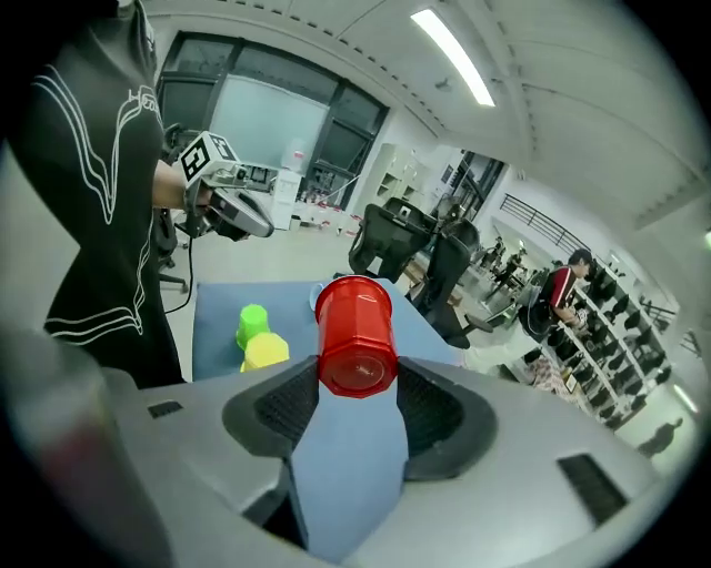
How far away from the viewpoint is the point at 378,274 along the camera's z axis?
1461 millimetres

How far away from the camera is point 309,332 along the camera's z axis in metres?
0.39

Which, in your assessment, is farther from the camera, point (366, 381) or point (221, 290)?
point (221, 290)

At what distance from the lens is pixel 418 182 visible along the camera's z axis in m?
2.91

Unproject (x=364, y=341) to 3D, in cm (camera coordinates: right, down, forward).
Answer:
(0.3, 3.4, 8.8)

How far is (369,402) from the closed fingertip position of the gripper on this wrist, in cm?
28.8

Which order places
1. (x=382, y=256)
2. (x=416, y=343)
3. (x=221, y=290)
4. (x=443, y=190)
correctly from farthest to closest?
1. (x=443, y=190)
2. (x=382, y=256)
3. (x=416, y=343)
4. (x=221, y=290)

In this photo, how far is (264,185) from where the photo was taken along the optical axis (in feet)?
8.30

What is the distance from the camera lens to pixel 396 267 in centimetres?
145.2

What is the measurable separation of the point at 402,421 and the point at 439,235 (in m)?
1.15

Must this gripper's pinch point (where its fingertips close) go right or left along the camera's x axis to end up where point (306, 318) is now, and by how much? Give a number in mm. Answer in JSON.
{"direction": "left", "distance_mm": 131}

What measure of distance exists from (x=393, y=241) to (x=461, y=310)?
2112 millimetres

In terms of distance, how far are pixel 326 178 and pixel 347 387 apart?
339.0 cm

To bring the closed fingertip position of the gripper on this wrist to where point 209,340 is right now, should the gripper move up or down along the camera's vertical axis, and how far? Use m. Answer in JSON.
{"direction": "down", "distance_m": 0.070}

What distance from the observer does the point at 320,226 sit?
9.459ft

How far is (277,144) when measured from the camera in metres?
2.10

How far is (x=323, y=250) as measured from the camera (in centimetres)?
244.2

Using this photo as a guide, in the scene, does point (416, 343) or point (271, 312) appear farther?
point (416, 343)

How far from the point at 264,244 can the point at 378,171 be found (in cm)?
216.4

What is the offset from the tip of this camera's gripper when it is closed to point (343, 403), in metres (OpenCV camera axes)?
(-0.024, 0.193, 0.178)

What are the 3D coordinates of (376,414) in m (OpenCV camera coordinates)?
(0.034, 0.278, 0.286)

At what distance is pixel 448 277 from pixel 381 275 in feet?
2.11

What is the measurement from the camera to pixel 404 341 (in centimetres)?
49.3

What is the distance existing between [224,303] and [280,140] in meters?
3.02

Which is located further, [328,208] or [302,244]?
[328,208]

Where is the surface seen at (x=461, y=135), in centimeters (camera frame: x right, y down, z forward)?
(204.4, -286.1, 243.0)

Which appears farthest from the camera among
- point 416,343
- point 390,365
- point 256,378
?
point 416,343
